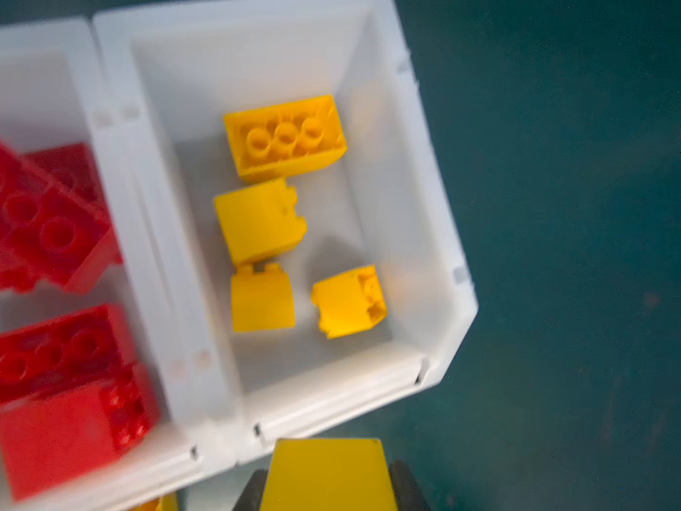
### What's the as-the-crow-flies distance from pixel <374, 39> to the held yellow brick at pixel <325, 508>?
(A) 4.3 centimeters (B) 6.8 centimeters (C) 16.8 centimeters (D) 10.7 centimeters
C

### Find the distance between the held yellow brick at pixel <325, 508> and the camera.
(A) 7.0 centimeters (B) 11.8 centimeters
A

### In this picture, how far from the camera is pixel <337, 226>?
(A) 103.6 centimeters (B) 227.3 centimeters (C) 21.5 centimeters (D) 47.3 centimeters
C

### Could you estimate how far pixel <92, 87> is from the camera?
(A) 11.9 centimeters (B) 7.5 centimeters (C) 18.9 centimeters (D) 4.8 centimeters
A

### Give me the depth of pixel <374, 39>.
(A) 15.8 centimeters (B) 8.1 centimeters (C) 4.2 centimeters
A

